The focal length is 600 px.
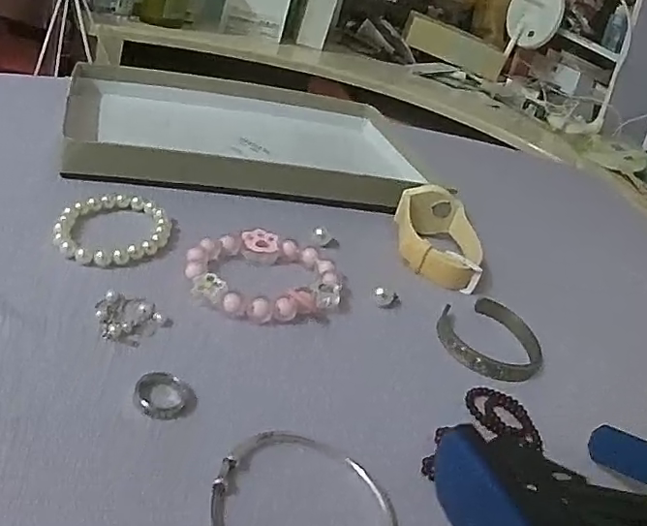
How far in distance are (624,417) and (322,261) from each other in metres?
0.208

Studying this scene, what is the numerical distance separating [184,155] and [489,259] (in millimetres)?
233

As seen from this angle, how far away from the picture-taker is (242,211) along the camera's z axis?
38.0 centimetres

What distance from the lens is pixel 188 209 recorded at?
1.190ft

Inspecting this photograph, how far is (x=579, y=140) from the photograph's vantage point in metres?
1.028

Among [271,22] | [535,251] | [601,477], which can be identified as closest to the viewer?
[601,477]

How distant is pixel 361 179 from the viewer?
419 millimetres

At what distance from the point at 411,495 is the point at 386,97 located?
837mm

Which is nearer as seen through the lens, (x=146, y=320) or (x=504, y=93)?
(x=146, y=320)

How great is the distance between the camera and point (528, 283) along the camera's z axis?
0.423 meters

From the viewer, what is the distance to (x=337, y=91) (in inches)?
37.92

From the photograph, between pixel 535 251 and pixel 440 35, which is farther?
pixel 440 35

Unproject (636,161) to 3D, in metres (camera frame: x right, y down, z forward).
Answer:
(0.583, -0.180, 0.972)

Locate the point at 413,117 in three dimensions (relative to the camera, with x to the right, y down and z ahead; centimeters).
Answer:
(15.7, -24.2, 98.1)

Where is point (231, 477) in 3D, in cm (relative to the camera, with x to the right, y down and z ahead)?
(-3.2, 7.8, 20.6)

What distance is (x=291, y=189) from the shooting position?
1.337 ft

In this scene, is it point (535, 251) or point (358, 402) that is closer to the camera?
point (358, 402)

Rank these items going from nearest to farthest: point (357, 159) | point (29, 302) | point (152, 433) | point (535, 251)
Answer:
point (152, 433) → point (29, 302) → point (535, 251) → point (357, 159)

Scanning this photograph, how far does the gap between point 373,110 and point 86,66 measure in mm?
282

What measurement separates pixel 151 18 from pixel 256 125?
44.5 centimetres

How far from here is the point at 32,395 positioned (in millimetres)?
204

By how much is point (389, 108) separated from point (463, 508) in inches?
36.57

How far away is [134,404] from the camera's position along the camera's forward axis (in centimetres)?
21.9
